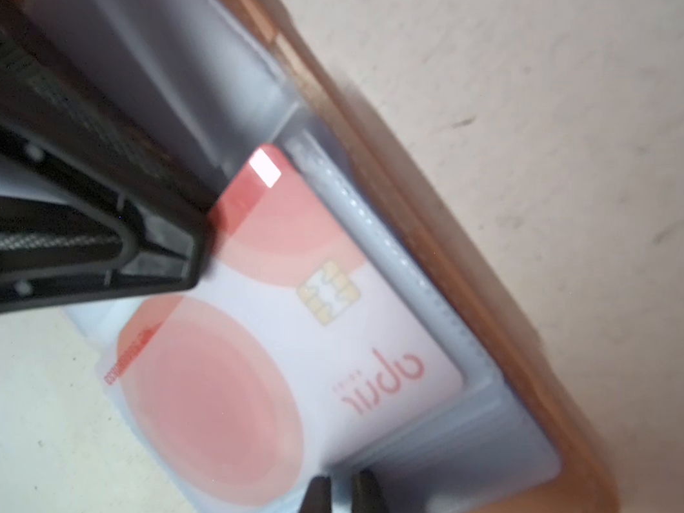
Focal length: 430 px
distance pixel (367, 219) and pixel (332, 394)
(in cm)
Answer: 3.6 cm
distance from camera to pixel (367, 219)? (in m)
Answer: 0.078 m
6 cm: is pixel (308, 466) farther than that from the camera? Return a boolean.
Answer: true
